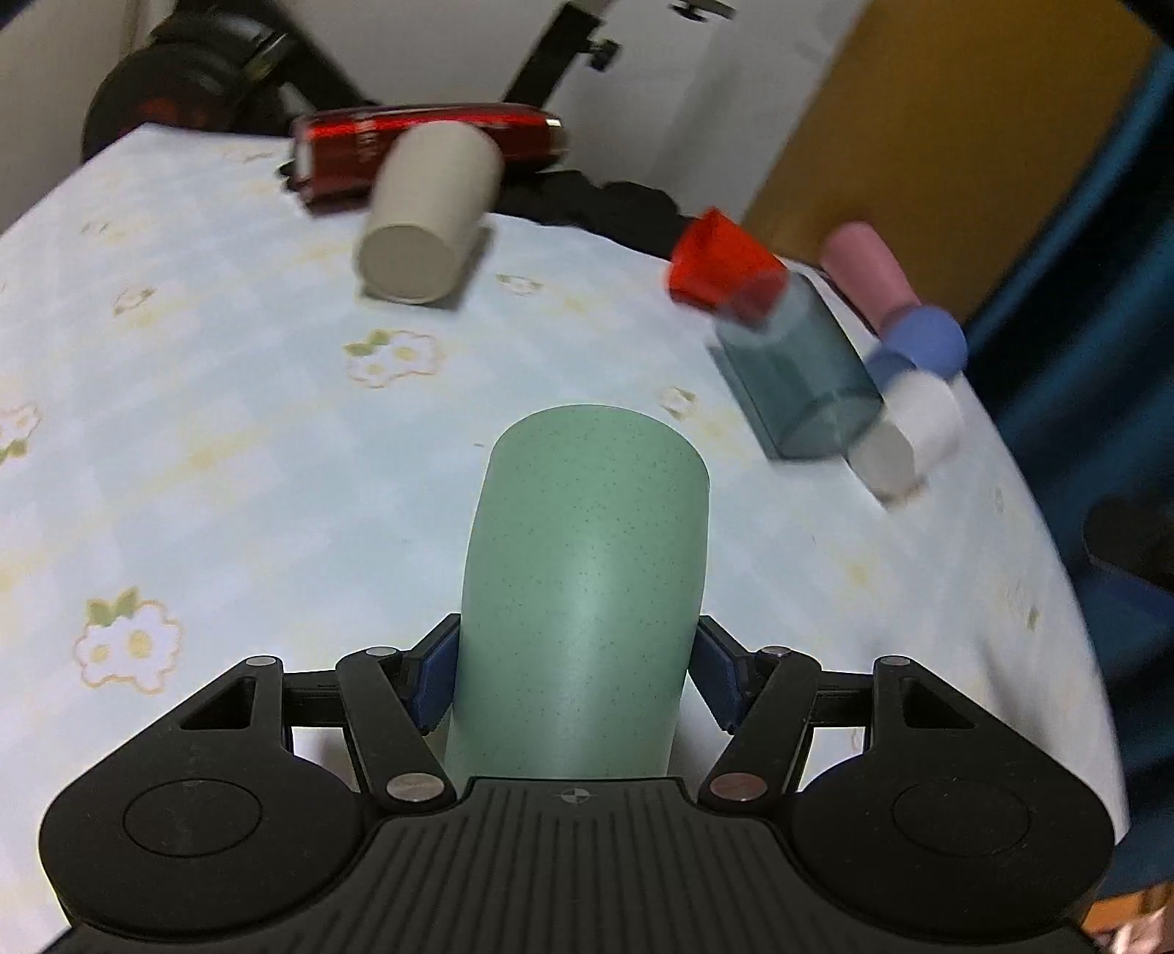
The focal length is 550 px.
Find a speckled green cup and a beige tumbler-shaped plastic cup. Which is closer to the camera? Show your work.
Speckled green cup: pixel (585, 568), depth ≈ 11.7 cm
Beige tumbler-shaped plastic cup: pixel (438, 180), depth ≈ 23.1 cm
Compare the depths: 11.7 < 23.1
Closer: speckled green cup
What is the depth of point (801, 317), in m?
0.26
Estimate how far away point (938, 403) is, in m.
0.27
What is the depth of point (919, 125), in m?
0.35
